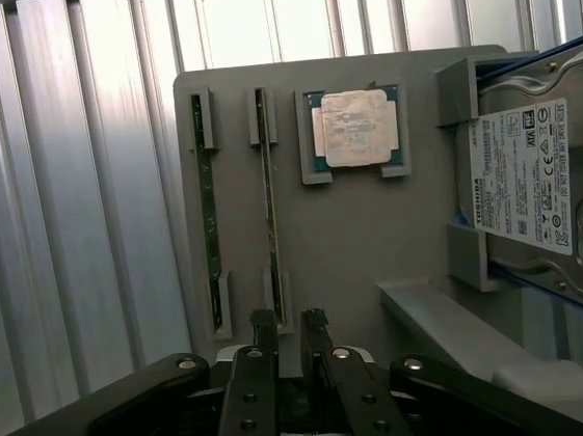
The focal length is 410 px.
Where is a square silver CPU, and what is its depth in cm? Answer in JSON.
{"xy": [356, 130], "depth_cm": 23.7}
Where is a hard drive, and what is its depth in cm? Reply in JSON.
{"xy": [532, 187], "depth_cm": 17.8}
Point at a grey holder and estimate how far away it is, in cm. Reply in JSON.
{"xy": [346, 240], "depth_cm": 25.5}
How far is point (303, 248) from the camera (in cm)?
25.5
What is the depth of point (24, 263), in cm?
26.5
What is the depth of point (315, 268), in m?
0.256
